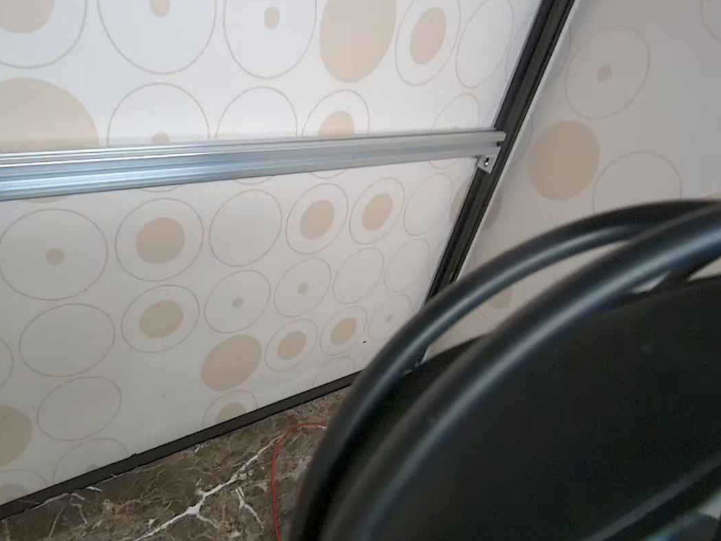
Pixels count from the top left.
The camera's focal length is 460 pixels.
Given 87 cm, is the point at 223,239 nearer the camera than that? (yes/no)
Yes.
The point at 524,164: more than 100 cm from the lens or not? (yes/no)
No.
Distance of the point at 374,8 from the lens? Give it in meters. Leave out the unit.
0.546
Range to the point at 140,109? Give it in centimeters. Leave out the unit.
43.3
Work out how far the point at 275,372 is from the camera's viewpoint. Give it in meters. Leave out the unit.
0.770
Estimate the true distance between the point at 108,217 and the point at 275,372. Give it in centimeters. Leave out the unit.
39.5
